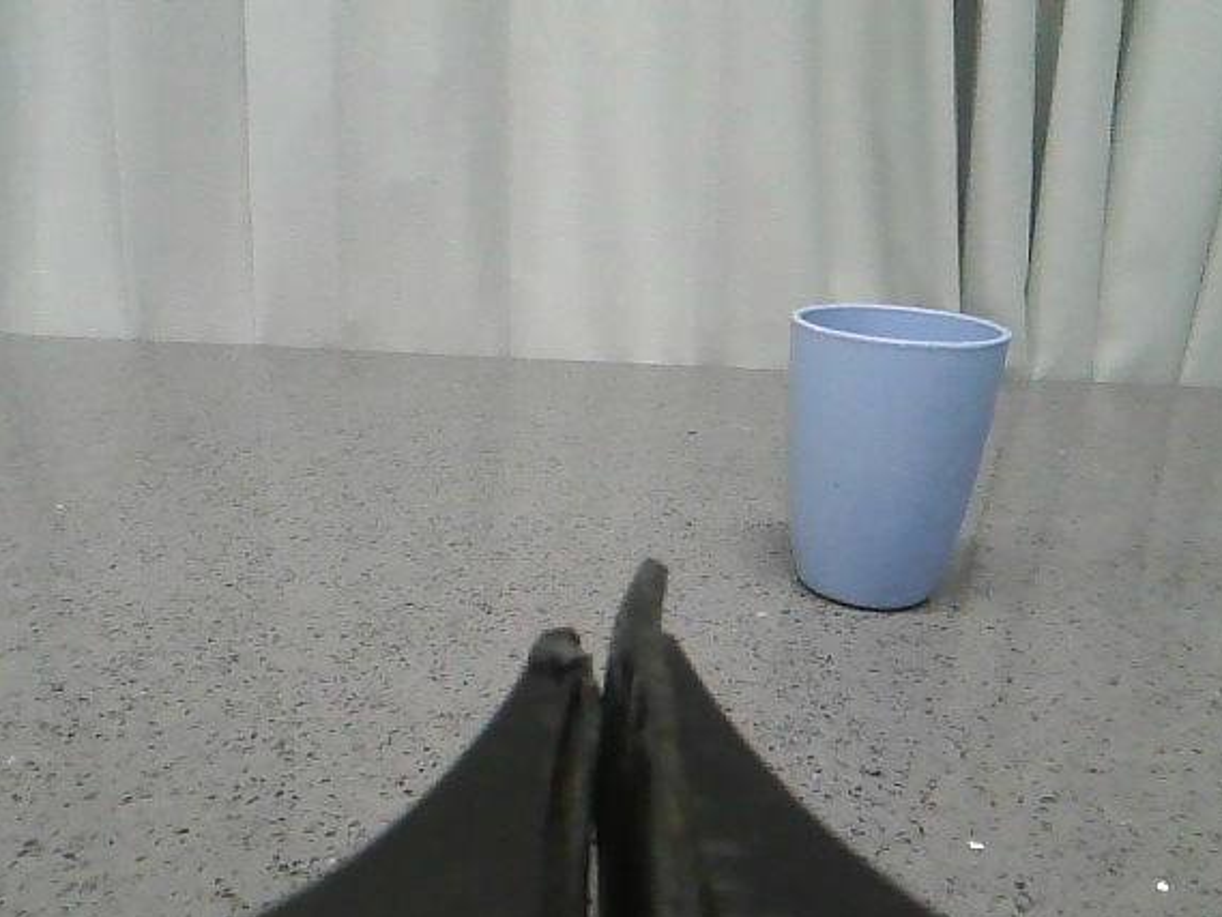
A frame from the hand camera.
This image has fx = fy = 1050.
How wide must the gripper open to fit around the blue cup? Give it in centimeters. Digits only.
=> 6.7
